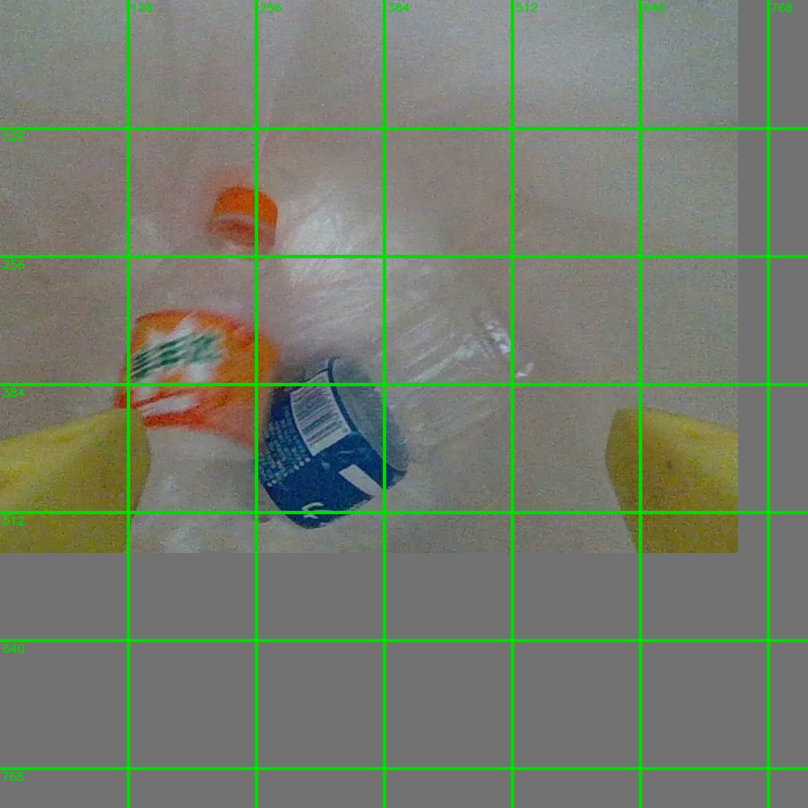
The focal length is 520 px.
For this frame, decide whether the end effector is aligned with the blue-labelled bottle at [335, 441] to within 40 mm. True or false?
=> false
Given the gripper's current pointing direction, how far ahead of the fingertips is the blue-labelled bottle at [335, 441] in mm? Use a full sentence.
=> Depth-wise, along the approach, the blue-labelled bottle at [335, 441] lies in front of the fingers by 80 mm.
